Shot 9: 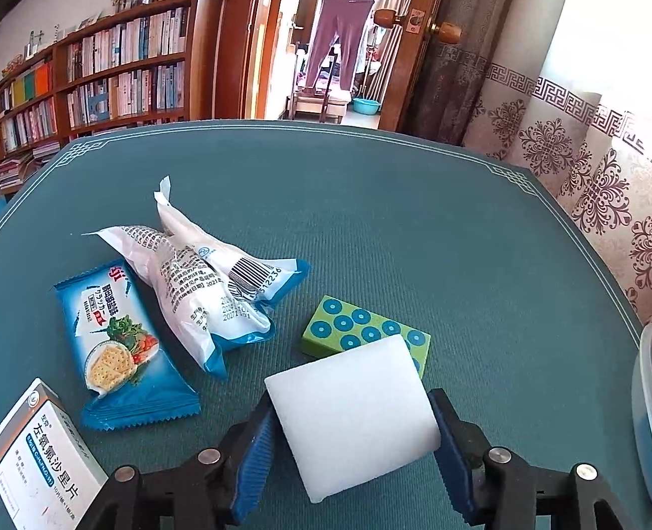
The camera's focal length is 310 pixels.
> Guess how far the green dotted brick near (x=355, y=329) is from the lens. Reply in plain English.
The camera sees the green dotted brick near (x=355, y=329) at a depth of 14.6 cm.
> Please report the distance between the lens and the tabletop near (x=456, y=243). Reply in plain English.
Judging by eye, the tabletop near (x=456, y=243) is 23.6 cm from the camera.
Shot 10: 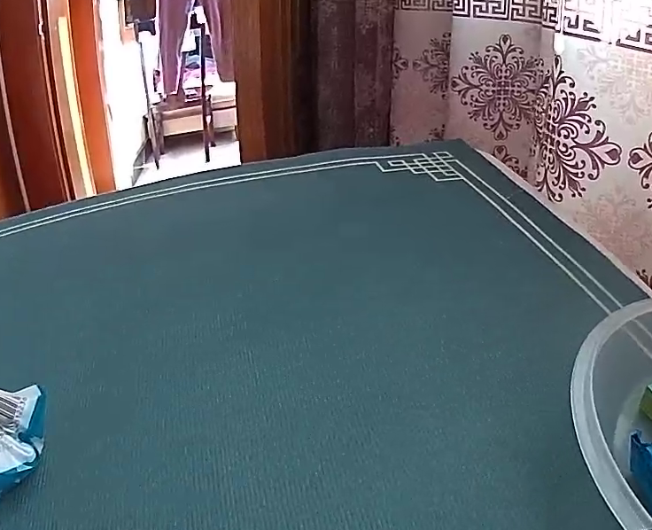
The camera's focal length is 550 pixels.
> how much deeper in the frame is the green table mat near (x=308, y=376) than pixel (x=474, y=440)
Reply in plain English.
The front-to-back separation from pixel (x=474, y=440) back to the green table mat near (x=308, y=376) is 4.3 cm.
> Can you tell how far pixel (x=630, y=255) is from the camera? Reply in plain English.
In this image, the depth of pixel (x=630, y=255) is roughly 44.9 cm.
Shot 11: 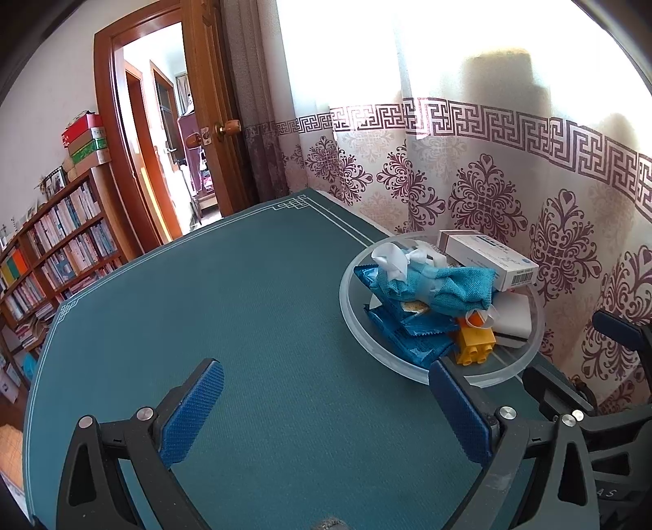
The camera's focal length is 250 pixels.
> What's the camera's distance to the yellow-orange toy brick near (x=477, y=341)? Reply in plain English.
Looking through the camera, the yellow-orange toy brick near (x=477, y=341) is about 18.6 cm away.
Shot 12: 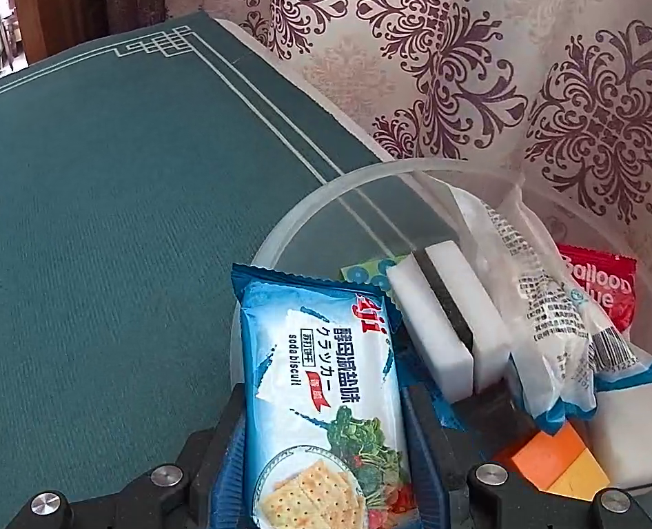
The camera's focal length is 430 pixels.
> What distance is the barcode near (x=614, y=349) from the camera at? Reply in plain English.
The barcode near (x=614, y=349) appears at a camera distance of 13.1 cm.
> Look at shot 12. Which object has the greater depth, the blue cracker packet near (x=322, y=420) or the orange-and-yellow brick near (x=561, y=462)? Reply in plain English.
Of the blue cracker packet near (x=322, y=420) and the orange-and-yellow brick near (x=561, y=462), the one farther from the camera is the orange-and-yellow brick.
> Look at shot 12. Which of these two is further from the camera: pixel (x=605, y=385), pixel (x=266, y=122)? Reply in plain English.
In terms of distance to the camera, between pixel (x=605, y=385) and pixel (x=266, y=122) the larger belongs to pixel (x=266, y=122).
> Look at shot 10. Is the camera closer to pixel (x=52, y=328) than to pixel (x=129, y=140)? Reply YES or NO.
YES
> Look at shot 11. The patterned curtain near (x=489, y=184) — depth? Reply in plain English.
The estimated depth of the patterned curtain near (x=489, y=184) from the camera is 27.1 cm.
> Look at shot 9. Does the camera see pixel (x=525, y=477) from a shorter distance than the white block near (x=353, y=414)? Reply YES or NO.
YES
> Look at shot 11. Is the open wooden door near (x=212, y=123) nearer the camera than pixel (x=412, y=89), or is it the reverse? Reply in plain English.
When the open wooden door near (x=212, y=123) and pixel (x=412, y=89) are compared by distance to the camera, the closer is pixel (x=412, y=89).
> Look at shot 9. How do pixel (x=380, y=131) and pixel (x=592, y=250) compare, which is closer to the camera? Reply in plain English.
When pixel (x=380, y=131) and pixel (x=592, y=250) are compared by distance to the camera, the closer is pixel (x=592, y=250).
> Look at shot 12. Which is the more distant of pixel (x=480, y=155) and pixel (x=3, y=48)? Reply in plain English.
Of the pair pixel (x=480, y=155) and pixel (x=3, y=48), the one farther out is pixel (x=3, y=48).
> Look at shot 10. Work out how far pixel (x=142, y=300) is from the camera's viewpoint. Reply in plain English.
The camera's distance to pixel (x=142, y=300) comes out to 35.3 cm.
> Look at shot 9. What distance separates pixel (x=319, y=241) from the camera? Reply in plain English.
The distance from the camera to pixel (x=319, y=241) is 21.3 cm.
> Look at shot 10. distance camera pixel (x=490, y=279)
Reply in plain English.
In camera coordinates, pixel (x=490, y=279) has a depth of 35.6 cm.
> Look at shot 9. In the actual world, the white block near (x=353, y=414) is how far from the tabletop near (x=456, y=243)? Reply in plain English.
Between the white block near (x=353, y=414) and the tabletop near (x=456, y=243), the distance is 18.9 cm.
